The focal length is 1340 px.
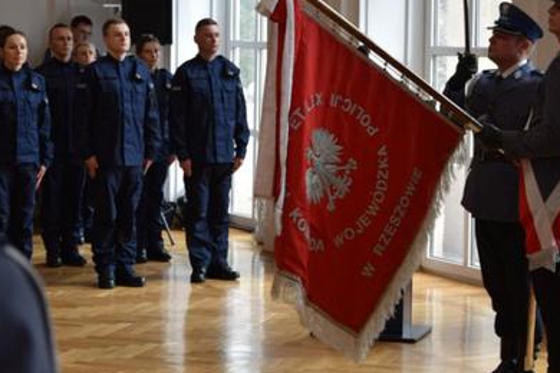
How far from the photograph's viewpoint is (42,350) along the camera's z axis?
81 cm

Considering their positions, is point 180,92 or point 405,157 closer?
point 405,157

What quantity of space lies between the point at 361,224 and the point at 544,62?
74.3 inches

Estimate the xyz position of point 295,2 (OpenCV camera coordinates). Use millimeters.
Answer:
(57, -695, 5023)

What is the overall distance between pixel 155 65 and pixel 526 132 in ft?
14.5

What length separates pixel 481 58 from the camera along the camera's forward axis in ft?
25.6

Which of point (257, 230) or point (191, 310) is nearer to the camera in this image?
point (257, 230)

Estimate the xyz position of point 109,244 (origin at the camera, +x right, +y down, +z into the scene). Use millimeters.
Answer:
(-990, 338, 7763)

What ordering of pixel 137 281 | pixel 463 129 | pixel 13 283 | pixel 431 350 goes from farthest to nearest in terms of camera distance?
pixel 137 281
pixel 431 350
pixel 463 129
pixel 13 283

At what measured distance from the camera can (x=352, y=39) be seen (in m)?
5.12

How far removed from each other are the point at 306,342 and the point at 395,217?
1358mm

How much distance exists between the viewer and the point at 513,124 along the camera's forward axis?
5.11 meters

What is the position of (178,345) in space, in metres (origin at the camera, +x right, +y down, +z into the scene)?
(-0.46, 0.72, 6.06)

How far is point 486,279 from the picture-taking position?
5.33 metres

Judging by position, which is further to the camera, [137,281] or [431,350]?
[137,281]

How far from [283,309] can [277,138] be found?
2.13 m

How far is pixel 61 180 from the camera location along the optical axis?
8.54 metres

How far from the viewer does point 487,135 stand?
4.94 m

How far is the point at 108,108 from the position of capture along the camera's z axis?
308 inches

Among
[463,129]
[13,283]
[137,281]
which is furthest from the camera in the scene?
[137,281]

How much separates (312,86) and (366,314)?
34.7 inches

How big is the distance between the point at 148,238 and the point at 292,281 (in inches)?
150

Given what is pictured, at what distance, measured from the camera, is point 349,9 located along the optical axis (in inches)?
321
